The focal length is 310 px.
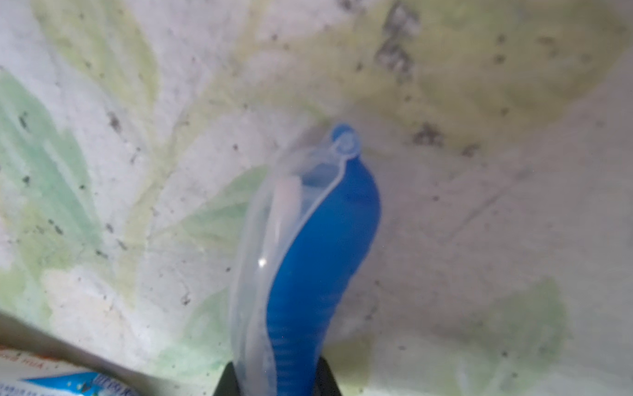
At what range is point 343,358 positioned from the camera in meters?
0.10

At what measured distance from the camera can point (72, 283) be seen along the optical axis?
3.34 inches

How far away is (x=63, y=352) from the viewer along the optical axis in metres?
0.10

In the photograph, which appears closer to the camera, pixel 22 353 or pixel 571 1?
pixel 571 1

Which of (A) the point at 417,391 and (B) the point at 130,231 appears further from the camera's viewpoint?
(A) the point at 417,391

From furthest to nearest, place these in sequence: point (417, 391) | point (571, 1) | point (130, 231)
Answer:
1. point (417, 391)
2. point (130, 231)
3. point (571, 1)

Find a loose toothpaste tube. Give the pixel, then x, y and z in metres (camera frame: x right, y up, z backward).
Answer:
[7, 391], at (-0.097, -0.056, -0.085)

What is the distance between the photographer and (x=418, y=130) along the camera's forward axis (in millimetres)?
66

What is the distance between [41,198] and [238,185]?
2.13 inches

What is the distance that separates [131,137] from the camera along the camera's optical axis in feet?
0.21

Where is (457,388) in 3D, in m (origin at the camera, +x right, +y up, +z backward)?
(0.041, -0.053, -0.100)

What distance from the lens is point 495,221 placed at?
7.5cm

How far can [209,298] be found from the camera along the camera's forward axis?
87mm

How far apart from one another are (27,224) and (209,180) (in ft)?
0.18

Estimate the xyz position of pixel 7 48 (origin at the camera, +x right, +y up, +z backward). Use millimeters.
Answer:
(-65, 30, -57)

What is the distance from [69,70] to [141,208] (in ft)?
0.11

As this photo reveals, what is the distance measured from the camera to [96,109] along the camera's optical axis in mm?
63

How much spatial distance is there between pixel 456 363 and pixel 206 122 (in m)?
0.09
